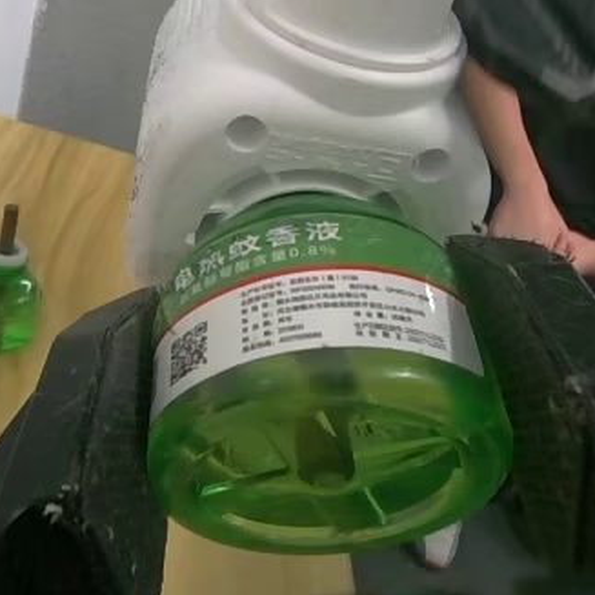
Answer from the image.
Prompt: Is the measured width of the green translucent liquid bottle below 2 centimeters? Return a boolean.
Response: false

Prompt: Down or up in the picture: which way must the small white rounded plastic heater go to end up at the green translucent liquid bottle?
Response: down

